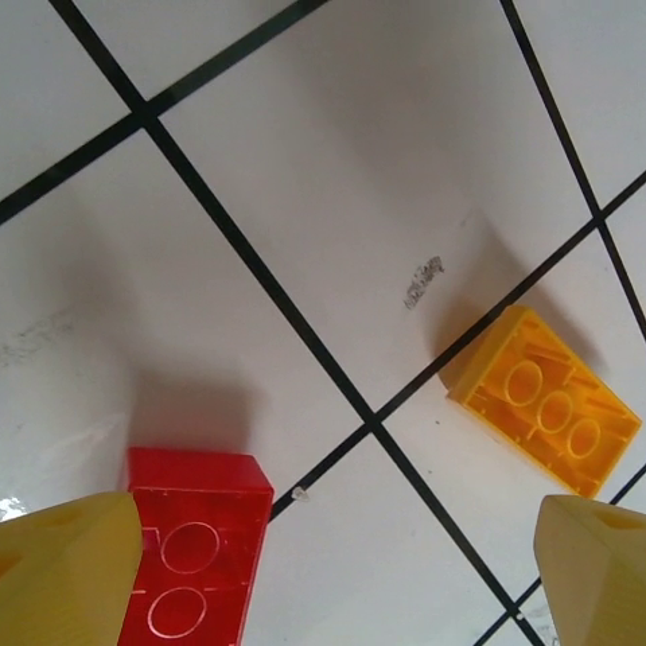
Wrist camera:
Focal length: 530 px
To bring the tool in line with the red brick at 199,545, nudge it left.
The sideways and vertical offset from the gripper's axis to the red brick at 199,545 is 3.0 cm left and 2.4 cm down.
